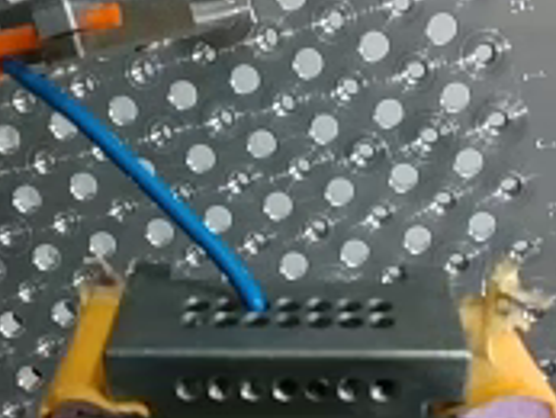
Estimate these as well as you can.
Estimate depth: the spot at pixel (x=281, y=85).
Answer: 29.7 centimeters.
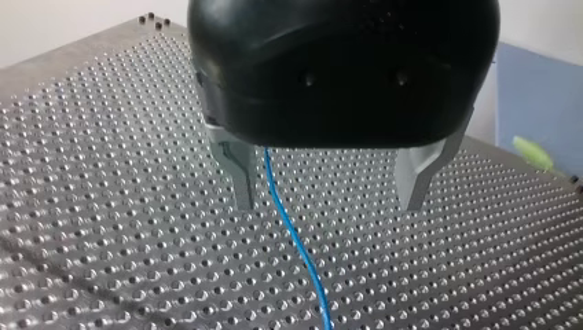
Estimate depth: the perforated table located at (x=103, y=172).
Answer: 39.6 centimeters.
